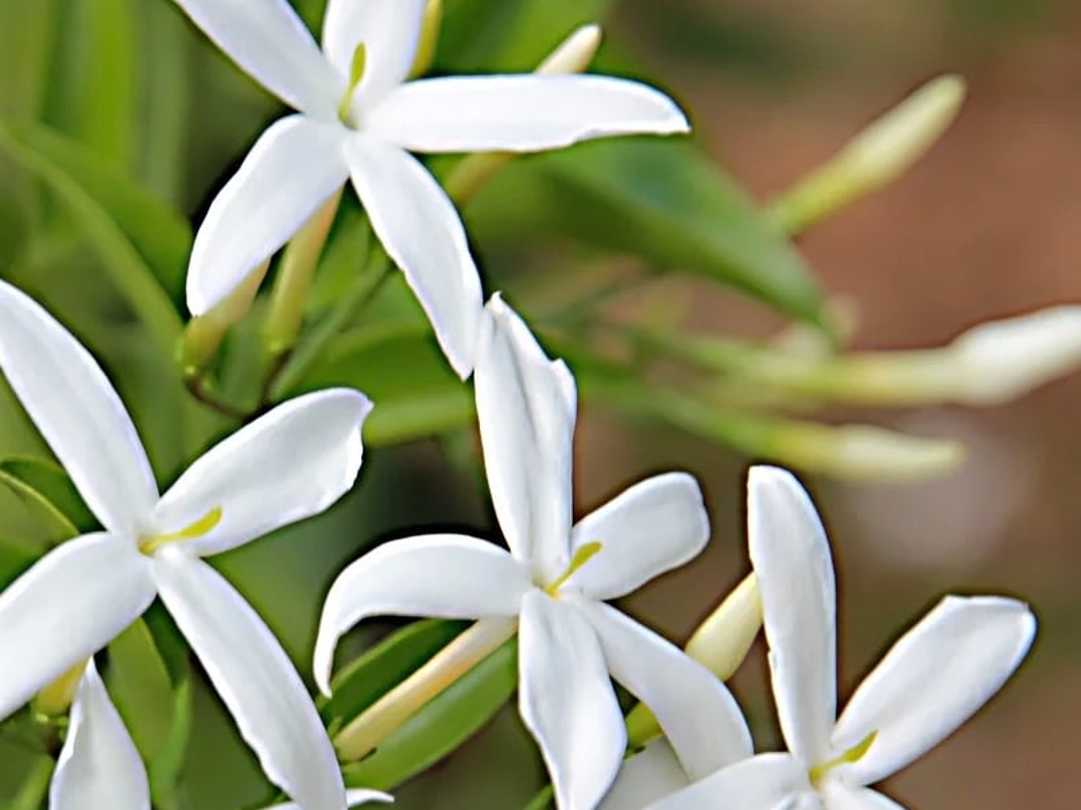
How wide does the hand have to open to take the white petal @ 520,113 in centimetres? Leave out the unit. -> 0.4
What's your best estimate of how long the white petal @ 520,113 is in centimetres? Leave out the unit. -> 1.8
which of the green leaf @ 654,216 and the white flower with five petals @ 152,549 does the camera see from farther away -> green leaf
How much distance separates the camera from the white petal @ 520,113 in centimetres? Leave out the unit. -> 15.6
